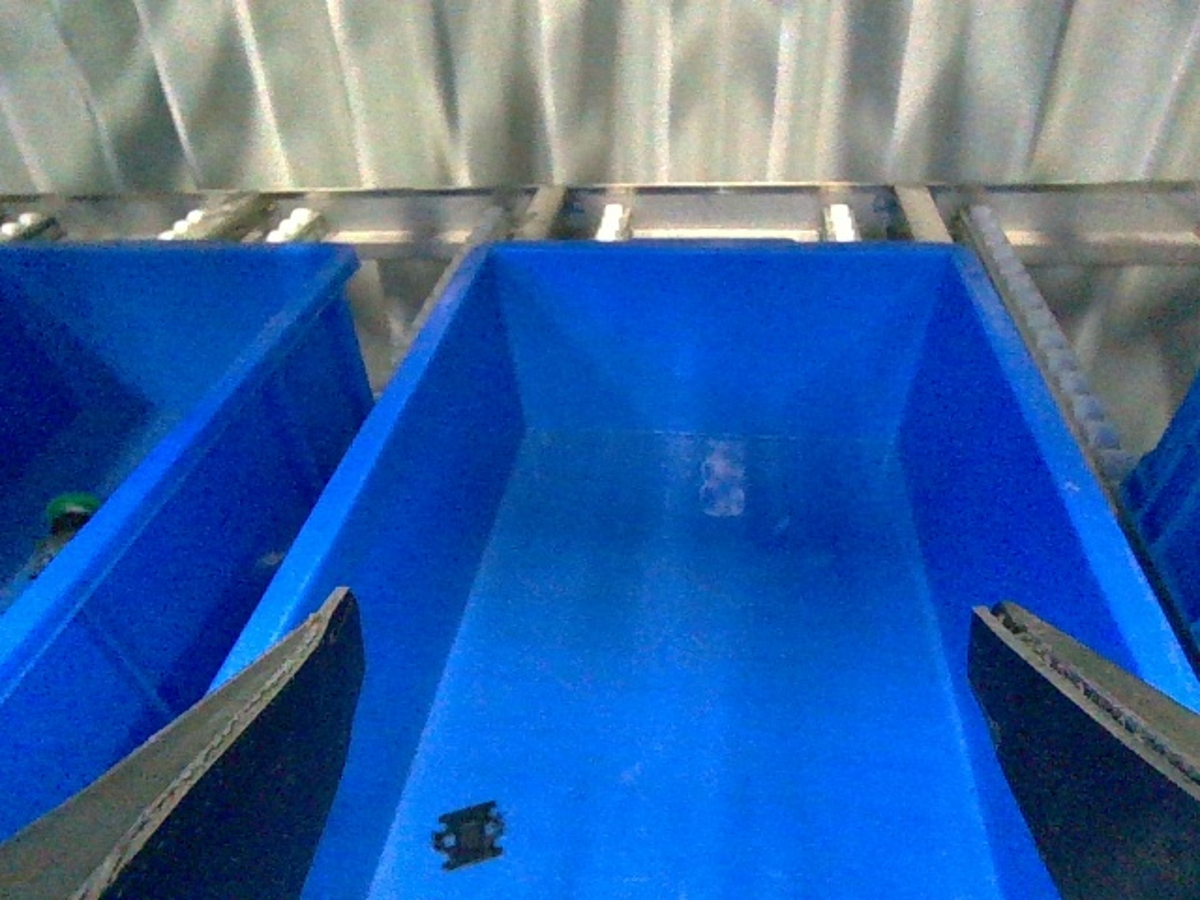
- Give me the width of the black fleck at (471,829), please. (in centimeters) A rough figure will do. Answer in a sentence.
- To fit around the black fleck at (471,829), the fingers should spread 4 cm.
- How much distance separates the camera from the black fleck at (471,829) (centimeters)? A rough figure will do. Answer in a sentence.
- The black fleck at (471,829) lies at roughly 39 cm from the camera.
